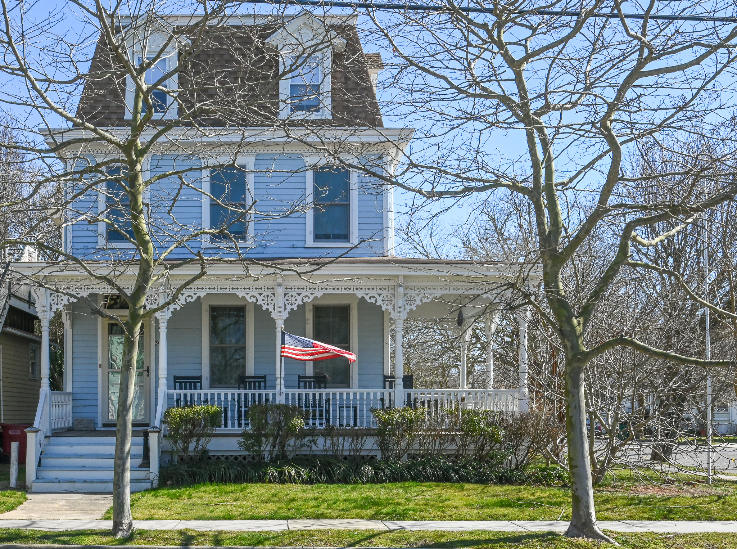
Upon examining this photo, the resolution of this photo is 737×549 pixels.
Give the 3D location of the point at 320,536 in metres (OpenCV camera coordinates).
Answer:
(-0.58, 3.11, 8.90)

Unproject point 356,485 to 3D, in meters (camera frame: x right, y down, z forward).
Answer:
(-0.20, 3.58, 12.74)

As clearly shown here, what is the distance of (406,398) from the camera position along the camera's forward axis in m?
14.5

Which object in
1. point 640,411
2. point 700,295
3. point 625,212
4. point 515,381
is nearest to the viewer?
point 625,212

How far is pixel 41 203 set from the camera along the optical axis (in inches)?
397

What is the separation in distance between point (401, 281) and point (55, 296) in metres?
6.54

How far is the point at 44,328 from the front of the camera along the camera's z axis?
14.0 meters

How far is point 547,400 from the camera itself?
14820mm

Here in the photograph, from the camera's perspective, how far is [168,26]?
36.6 feet

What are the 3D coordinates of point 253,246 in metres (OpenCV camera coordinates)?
(-1.72, -0.43, 11.22)

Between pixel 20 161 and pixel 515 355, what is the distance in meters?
12.0

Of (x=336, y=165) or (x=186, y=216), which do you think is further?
(x=186, y=216)

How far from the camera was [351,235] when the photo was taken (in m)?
16.1

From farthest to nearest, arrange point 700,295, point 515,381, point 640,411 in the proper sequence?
point 515,381, point 700,295, point 640,411

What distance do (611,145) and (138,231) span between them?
5.59m

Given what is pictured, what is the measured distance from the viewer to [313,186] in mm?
16234

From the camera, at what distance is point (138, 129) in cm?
883

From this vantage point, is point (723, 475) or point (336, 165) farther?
point (723, 475)

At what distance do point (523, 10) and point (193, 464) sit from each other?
934cm

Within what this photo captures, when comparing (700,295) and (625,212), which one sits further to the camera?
(700,295)

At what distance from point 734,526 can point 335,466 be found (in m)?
6.37

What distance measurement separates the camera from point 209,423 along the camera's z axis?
44.5 feet

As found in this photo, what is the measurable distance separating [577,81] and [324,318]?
905 centimetres
